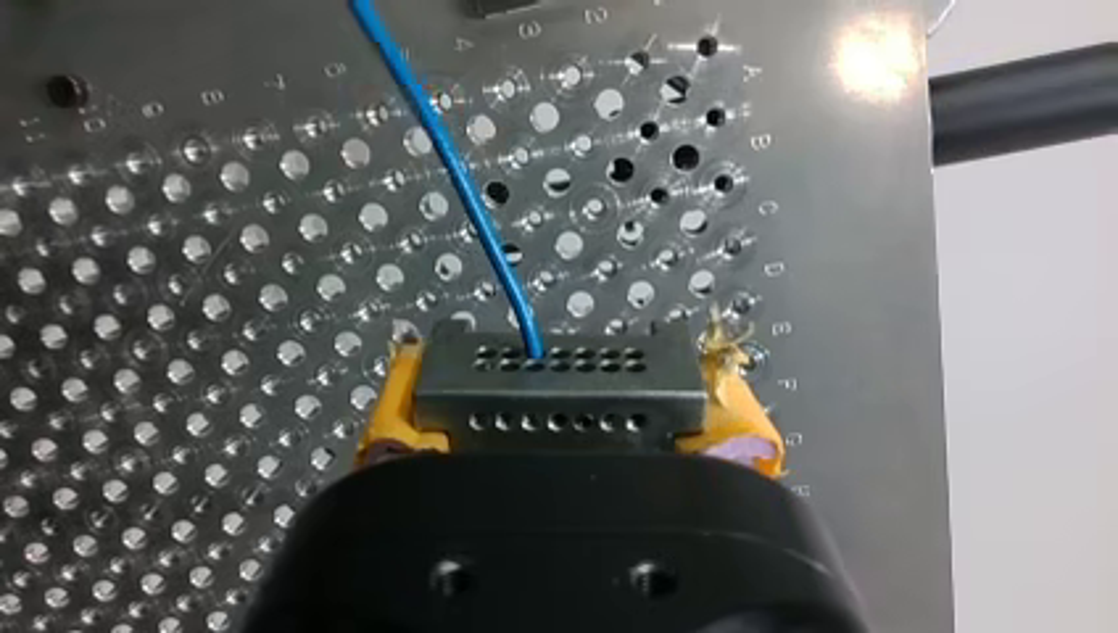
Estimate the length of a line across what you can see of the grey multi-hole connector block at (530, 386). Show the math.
Physical size ≈ 4.3 cm
Edge pixels: (417, 386), (702, 386)
Size in the image = 702 - 417 = 285 px
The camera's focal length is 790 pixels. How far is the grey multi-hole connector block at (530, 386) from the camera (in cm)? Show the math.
Depth = focal length × physical size / size in the image = 790 × 4.3 / 285 = 11.9 cm
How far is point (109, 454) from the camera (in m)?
0.288
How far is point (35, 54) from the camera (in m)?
0.245
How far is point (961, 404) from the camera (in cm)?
30.6
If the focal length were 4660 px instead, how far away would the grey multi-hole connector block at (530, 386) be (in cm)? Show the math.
Depth = focal length × physical size / size in the image = 4660 × 4.3 / 285 = 70.3 cm
